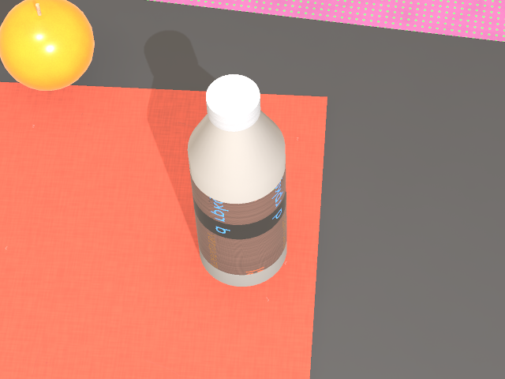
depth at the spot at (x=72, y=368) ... 87.0 cm
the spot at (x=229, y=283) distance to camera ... 89.6 cm
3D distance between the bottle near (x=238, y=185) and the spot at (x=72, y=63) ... 20.7 cm
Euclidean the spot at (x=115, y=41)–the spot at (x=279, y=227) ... 23.0 cm
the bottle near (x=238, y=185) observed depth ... 80.2 cm
